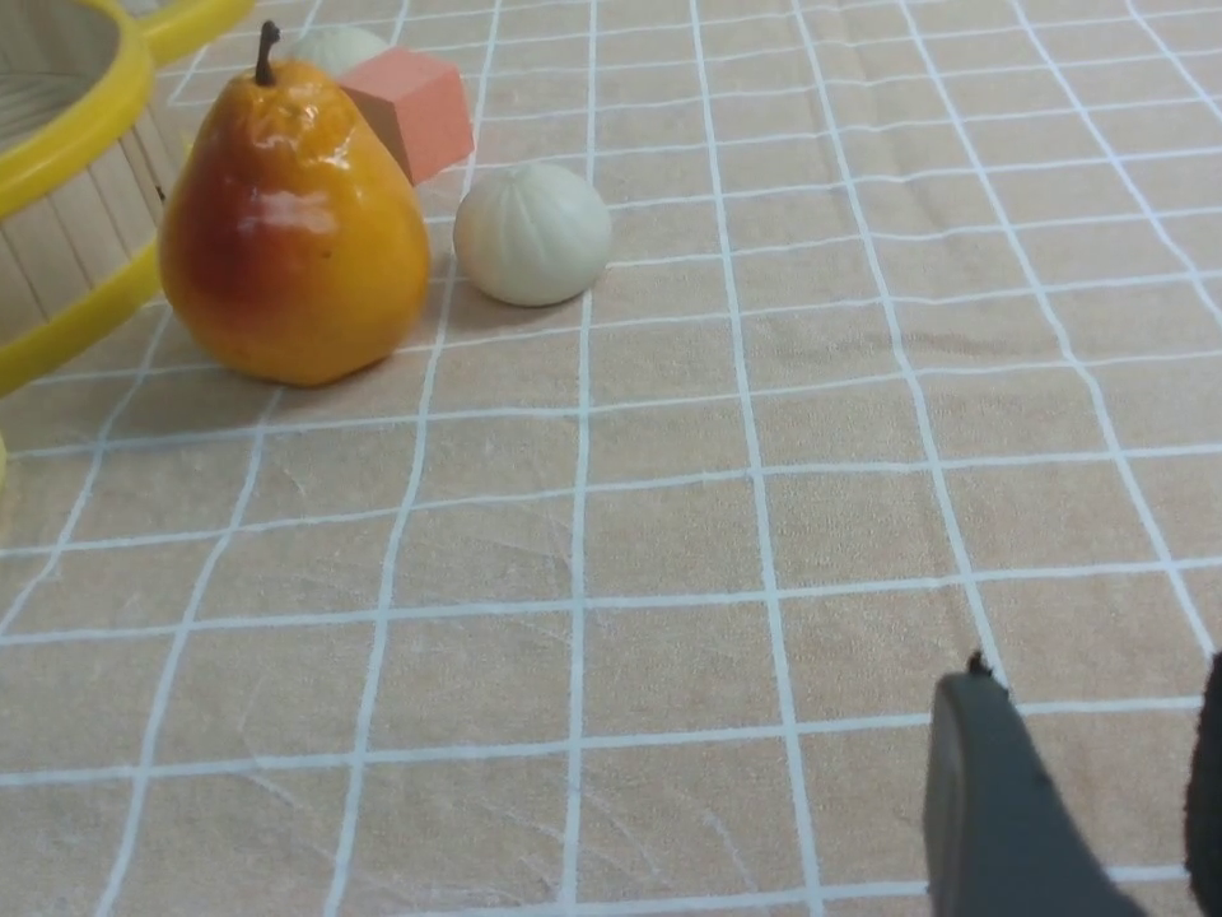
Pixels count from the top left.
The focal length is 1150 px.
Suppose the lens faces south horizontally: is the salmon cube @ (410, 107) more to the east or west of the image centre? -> East
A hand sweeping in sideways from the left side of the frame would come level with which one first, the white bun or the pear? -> The pear
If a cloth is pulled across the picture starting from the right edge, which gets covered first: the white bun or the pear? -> The white bun
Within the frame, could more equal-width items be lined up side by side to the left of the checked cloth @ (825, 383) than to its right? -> Yes
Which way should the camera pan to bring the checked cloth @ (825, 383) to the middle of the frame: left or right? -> Right
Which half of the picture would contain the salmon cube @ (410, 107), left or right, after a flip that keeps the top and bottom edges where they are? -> Right
